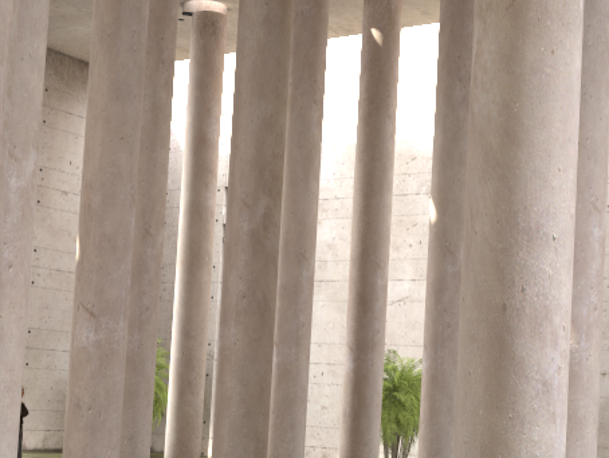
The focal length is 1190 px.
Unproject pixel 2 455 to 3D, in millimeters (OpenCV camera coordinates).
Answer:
(-3592, 2691, 13993)

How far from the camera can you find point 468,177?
8.70 metres

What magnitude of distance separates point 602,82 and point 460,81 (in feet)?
17.8

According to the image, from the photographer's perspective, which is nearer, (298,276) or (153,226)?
(153,226)

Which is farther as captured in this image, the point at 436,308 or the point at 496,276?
the point at 436,308

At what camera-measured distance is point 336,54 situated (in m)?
31.5

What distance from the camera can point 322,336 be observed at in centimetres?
3014

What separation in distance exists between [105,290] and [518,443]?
381 inches

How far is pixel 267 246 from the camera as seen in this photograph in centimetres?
1696

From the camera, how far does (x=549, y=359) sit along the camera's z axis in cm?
824

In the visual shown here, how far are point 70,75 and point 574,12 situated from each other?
25.1m

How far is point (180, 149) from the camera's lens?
33780 millimetres

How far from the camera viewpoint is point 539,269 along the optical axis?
829 centimetres

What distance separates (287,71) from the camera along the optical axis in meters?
17.5

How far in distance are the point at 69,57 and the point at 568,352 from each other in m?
25.8

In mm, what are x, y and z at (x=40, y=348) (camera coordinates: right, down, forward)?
(-6876, 3120, 30951)

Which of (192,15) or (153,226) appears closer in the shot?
(153,226)

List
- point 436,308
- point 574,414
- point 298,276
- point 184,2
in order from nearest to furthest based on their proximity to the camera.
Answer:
point 574,414, point 436,308, point 298,276, point 184,2

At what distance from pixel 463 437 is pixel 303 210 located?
14.8 meters

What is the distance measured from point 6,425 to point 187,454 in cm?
1212

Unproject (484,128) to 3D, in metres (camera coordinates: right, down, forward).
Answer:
(1.29, -0.71, 8.58)

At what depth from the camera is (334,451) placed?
96.5 ft

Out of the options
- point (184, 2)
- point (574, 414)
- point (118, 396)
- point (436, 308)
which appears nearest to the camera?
point (574, 414)
